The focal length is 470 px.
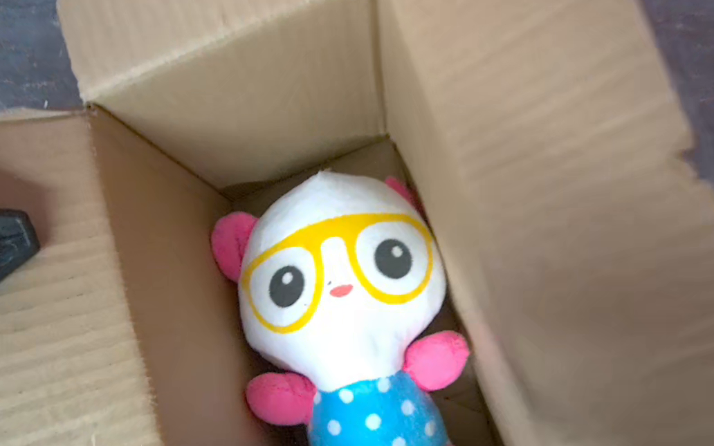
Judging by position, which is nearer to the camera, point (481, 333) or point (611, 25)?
point (611, 25)

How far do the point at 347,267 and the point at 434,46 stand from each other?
105mm

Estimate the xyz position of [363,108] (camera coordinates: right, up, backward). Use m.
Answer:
(0.003, 0.057, -0.263)

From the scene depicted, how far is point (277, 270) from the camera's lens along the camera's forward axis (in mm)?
241

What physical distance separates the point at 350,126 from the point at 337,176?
0.034 meters

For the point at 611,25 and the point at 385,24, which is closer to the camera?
the point at 611,25

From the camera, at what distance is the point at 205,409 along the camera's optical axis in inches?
7.78

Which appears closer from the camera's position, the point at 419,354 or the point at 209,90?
the point at 209,90

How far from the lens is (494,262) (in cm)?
16.1

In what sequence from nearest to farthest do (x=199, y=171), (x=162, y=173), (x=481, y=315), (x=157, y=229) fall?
1. (x=481, y=315)
2. (x=157, y=229)
3. (x=162, y=173)
4. (x=199, y=171)

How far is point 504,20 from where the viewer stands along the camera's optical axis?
163mm

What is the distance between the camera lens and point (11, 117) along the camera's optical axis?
0.571ft

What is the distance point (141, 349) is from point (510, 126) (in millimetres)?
151

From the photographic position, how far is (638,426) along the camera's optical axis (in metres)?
0.135

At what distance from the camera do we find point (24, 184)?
170 mm

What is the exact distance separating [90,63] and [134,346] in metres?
0.111

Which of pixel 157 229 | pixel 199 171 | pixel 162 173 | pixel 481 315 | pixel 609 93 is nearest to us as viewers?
pixel 609 93

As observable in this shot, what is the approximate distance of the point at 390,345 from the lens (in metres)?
0.235

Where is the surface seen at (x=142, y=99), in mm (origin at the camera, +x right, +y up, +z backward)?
(-92, 48, -201)

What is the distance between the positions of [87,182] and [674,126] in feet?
0.649

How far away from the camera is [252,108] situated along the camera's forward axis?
9.12 inches

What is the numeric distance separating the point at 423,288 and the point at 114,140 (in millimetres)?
159

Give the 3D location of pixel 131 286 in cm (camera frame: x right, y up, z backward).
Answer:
(-8.8, -2.4, -17.6)
